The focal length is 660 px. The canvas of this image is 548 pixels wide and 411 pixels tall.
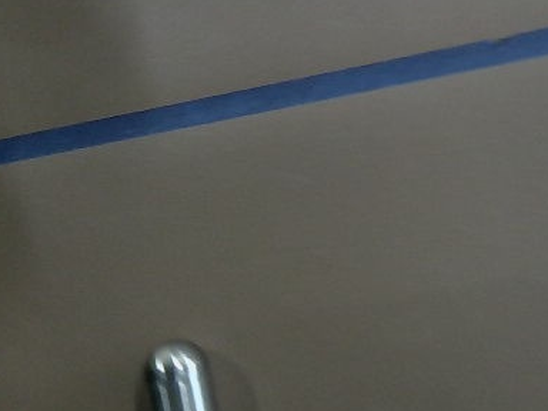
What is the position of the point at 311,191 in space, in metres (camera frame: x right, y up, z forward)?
(0.014, 0.005, 0.247)

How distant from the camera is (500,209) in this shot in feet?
0.76

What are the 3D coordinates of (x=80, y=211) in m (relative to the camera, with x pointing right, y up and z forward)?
(-0.075, -0.003, 0.267)

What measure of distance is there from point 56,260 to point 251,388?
0.09 meters

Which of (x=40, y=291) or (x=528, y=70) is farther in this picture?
(x=40, y=291)

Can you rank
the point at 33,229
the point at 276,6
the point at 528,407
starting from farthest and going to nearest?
the point at 33,229
the point at 276,6
the point at 528,407

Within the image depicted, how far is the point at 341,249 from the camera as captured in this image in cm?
24.5

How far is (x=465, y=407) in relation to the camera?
23.4 cm

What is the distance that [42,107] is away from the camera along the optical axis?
0.889 ft

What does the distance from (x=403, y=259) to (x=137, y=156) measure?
0.11 meters

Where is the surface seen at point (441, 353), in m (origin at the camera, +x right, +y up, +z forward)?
(0.061, -0.054, 0.236)

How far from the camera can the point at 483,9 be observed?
234 mm

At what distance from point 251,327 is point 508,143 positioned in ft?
0.38

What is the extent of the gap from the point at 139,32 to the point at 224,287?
4.09 inches

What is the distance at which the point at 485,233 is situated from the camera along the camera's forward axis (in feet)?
0.77

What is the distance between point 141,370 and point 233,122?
102mm

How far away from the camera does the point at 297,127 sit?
249 millimetres

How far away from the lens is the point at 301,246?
0.25 m

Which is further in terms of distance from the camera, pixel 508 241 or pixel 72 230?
pixel 72 230

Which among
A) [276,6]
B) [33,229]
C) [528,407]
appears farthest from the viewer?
[33,229]

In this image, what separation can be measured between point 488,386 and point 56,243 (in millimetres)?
174

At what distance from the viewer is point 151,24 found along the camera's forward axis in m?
0.26

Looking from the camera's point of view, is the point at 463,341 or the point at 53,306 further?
the point at 53,306
